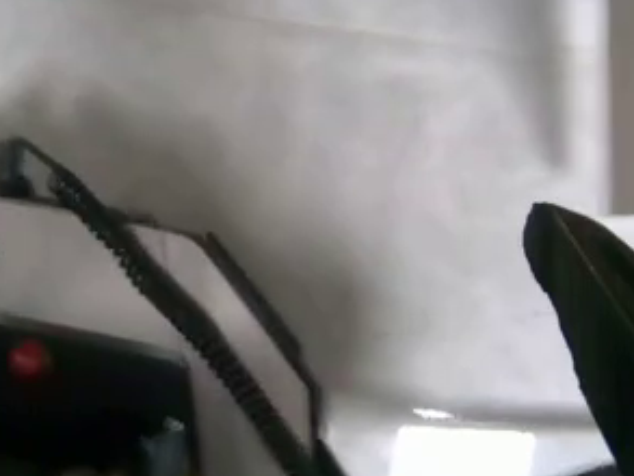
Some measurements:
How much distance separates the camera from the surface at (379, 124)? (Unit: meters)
Close to 0.780 m.

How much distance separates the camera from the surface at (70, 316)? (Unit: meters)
Close to 0.528 m.

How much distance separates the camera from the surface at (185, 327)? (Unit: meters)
Close to 0.523 m.

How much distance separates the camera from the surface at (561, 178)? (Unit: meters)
Close to 0.778 m.

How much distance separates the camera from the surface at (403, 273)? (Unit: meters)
Close to 0.779 m.

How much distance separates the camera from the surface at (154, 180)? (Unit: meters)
Close to 0.779 m.

